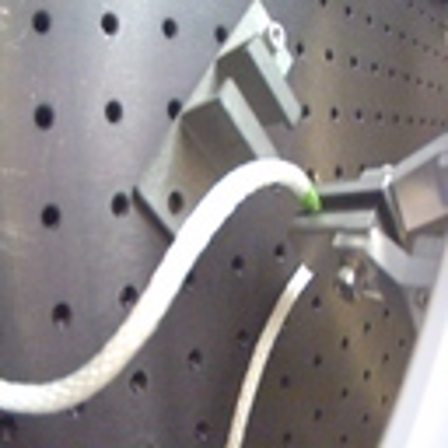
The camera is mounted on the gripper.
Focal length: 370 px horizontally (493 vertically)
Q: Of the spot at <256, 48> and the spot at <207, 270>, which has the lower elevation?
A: The spot at <207, 270>.
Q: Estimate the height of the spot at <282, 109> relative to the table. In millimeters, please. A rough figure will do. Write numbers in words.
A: Twenty-seven millimetres.
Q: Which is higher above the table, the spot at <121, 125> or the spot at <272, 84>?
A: The spot at <272, 84>.
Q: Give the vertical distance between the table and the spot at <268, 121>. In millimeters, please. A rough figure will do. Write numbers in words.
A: Eighteen millimetres.
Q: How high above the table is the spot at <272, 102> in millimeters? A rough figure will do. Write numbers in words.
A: Twenty-five millimetres.
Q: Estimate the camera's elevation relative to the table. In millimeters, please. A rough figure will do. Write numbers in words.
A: One hundred nineteen millimetres.
